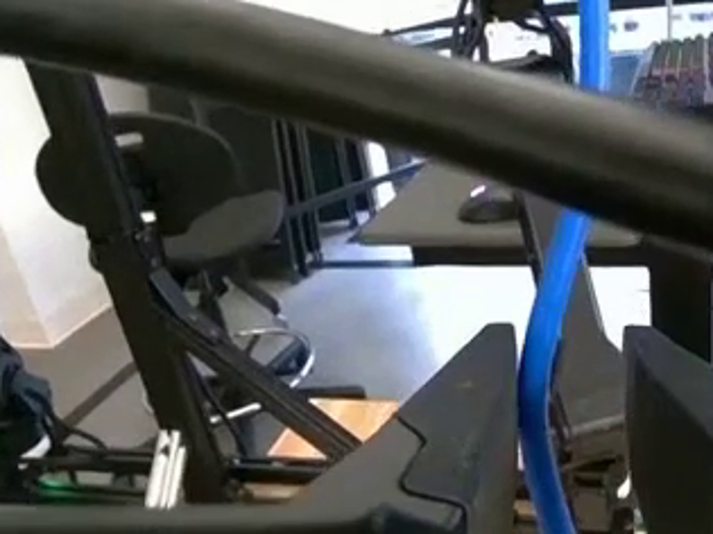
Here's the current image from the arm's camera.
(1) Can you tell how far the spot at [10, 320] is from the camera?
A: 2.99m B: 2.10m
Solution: A
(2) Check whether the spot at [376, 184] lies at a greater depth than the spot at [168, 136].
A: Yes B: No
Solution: A
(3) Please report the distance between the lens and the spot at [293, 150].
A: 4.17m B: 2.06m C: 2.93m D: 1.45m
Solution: C
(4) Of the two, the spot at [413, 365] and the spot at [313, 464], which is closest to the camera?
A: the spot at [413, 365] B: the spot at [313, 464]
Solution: B
